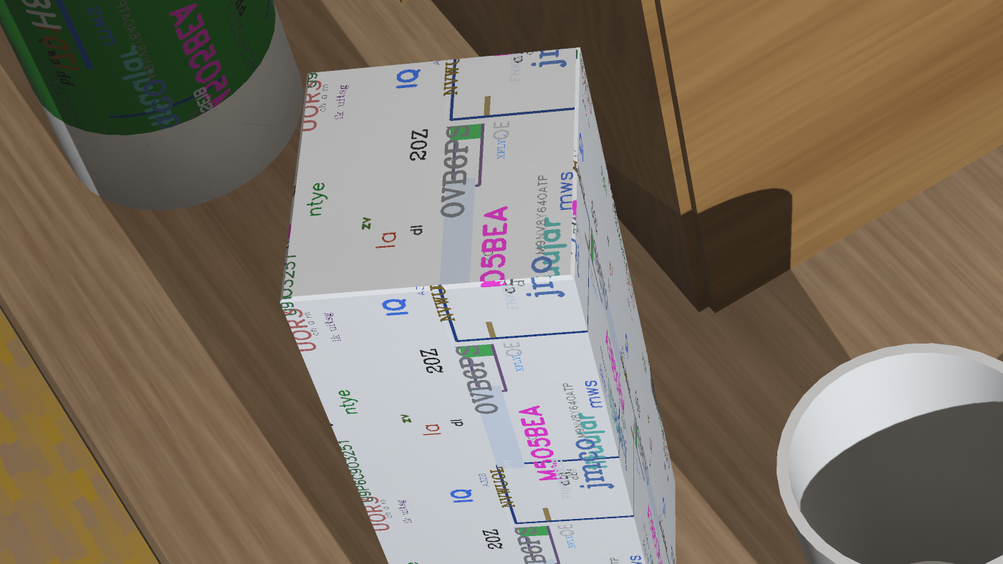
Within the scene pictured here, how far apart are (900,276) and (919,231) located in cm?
1.9

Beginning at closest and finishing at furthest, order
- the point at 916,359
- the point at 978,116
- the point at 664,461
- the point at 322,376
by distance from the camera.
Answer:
the point at 322,376
the point at 916,359
the point at 664,461
the point at 978,116

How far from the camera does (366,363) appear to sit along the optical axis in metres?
0.542

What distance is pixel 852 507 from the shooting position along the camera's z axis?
64.2cm

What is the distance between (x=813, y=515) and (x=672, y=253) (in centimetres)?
13.9

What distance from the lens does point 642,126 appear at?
27.27 inches

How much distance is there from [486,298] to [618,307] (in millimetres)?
80

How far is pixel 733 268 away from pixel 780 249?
0.018 metres

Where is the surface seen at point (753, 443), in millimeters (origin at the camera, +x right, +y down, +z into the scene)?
(76, 49, 710)

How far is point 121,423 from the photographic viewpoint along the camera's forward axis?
29.81 inches

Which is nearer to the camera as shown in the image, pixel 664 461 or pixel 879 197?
pixel 664 461

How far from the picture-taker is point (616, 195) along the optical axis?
2.494ft

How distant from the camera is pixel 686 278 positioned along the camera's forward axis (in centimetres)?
73.5

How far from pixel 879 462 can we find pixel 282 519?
0.633 feet

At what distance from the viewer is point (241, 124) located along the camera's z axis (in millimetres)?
794

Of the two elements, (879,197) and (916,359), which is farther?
(879,197)

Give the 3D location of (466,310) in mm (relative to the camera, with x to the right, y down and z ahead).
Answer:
(-8, 6, 524)

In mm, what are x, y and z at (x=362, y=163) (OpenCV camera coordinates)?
(-32, -28, 545)

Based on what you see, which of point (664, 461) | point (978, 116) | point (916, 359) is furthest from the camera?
point (978, 116)

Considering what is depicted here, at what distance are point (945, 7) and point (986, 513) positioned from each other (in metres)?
0.156

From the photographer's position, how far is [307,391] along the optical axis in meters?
0.752

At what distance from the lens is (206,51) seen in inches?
30.07
